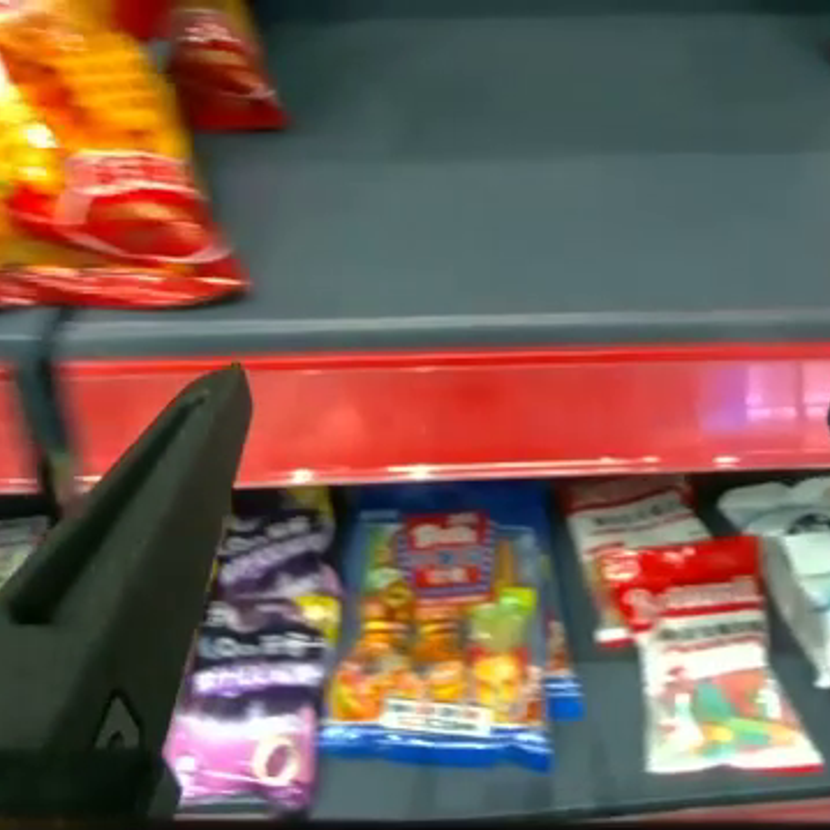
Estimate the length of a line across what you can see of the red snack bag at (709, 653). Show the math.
Actual size ≈ 15.3 cm
Opposite edges: (685, 543), (734, 766)
Size in pixels = √((734 - 685)² + (766 - 543)²) = 228 px
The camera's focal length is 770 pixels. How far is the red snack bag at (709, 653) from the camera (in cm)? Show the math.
Depth = focal length · actual size / size in pixels = 770 · 15.3 / 228 = 51.7 cm
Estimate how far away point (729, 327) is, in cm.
22.0
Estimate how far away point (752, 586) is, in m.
0.555
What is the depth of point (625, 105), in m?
0.327
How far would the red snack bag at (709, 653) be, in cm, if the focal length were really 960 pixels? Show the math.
Depth = focal length · actual size / size in pixels = 960 · 15.3 / 228 = 64.4 cm
